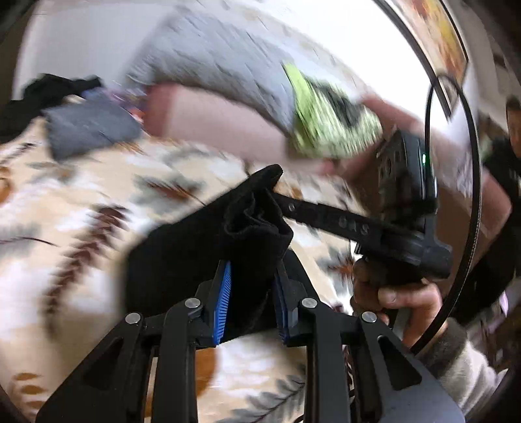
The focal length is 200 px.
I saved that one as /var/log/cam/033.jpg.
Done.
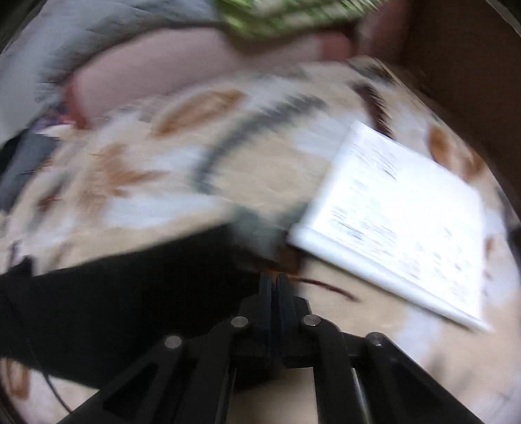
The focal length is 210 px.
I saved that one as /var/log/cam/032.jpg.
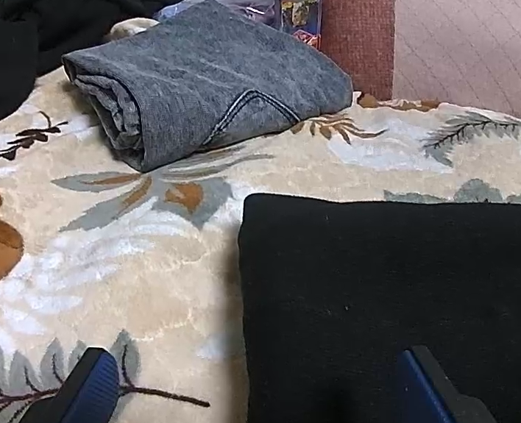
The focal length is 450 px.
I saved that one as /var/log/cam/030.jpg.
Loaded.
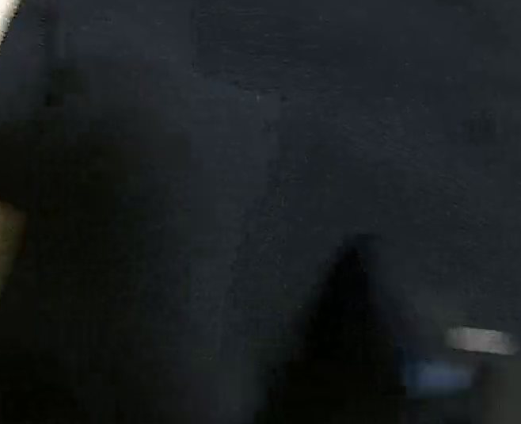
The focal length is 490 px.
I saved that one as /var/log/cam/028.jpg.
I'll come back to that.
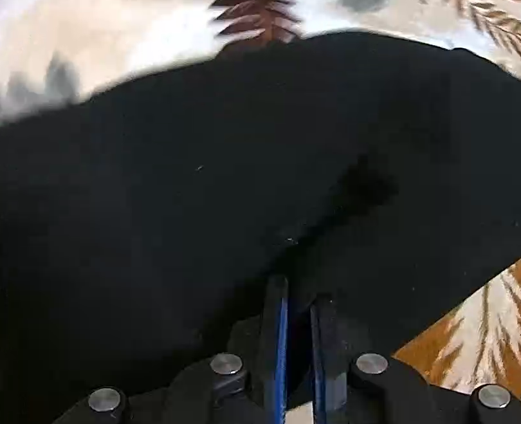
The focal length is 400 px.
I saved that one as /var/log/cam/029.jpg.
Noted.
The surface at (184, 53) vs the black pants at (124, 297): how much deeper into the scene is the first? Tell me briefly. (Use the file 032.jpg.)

Around 0.212 m deeper.

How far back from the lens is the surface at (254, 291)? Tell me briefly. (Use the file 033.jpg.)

Roughly 0.116 m.

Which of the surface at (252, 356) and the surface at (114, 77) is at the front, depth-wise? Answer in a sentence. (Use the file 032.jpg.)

The surface at (252, 356) is closer.

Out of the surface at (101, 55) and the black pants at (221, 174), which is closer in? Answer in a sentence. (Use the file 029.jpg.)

I'd say the black pants at (221, 174).

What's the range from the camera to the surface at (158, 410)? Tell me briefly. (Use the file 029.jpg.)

0.069 m from the camera.

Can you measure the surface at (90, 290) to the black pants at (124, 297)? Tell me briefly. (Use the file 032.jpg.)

Estimated: 0.050 m.

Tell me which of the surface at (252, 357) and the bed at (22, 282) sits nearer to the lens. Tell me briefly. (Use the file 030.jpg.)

The surface at (252, 357), by the look of it.

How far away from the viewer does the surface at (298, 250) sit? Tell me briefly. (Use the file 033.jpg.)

Around 0.384 m.

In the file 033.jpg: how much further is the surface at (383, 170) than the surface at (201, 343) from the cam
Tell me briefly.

0.101 m farther.

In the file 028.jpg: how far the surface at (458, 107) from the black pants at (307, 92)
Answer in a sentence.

I'd say 0.058 m.

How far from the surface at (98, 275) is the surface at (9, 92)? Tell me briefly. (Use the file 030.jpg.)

Estimated: 0.347 m.

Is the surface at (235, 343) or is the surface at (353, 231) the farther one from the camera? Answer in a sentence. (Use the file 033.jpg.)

The surface at (235, 343) is further.

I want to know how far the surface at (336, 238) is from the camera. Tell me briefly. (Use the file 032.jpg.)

Close to 0.160 m.

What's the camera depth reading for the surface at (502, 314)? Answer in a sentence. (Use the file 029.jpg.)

It's 0.171 m away.

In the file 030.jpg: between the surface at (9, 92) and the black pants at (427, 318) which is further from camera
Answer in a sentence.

The surface at (9, 92) is deeper.

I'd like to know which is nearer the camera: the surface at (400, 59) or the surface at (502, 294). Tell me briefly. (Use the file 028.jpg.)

the surface at (502, 294)

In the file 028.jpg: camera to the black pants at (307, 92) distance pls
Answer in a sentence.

The black pants at (307, 92) sit about 0.145 m away.

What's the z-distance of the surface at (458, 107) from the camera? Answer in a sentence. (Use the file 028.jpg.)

It's 0.159 m away.

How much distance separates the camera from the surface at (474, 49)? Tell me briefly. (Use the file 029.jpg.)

Estimated at 0.290 m.

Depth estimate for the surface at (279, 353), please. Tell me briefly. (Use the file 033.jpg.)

Approximately 0.204 m.

